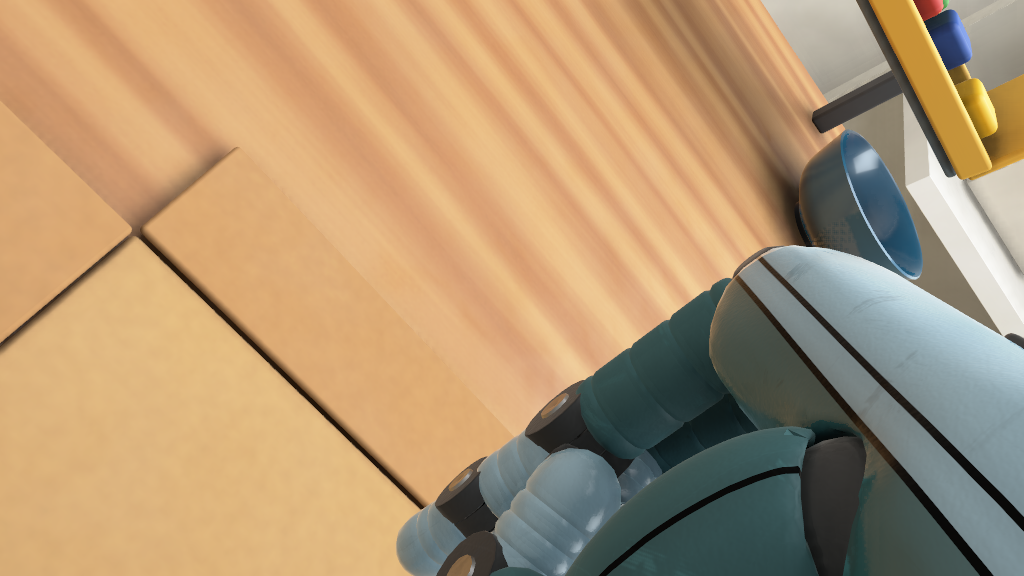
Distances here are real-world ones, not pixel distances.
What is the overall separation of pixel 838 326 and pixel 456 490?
0.07 metres

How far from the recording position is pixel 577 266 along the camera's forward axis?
403 mm

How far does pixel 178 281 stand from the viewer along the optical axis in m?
0.24

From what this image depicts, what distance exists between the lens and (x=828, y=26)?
2.82 metres

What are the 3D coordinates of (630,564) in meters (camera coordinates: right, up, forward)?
(0.011, -0.026, 0.081)

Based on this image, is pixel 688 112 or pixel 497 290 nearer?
pixel 497 290

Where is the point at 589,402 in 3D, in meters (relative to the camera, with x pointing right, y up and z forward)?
(0.012, -0.017, 0.129)

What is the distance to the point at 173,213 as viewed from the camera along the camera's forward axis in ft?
0.82

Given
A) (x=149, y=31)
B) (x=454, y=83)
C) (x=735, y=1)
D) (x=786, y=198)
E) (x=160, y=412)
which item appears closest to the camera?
(x=160, y=412)

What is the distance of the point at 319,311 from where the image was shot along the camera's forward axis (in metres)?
0.27

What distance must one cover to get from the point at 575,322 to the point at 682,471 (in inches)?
11.85

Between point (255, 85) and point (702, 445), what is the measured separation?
0.22 meters

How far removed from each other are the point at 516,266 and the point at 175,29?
162 mm

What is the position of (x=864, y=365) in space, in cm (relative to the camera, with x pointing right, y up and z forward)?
(3.5, -0.8, 8.4)

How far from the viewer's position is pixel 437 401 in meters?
0.30

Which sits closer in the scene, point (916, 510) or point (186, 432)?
point (916, 510)

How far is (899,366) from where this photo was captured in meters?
0.08

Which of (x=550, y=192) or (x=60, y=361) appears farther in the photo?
(x=550, y=192)

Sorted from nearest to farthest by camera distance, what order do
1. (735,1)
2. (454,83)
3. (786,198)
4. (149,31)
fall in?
1. (149,31)
2. (454,83)
3. (786,198)
4. (735,1)

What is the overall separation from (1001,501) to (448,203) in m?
0.30

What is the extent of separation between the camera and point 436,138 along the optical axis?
36.2 cm

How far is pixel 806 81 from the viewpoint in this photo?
79.7cm

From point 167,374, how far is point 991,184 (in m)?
2.44
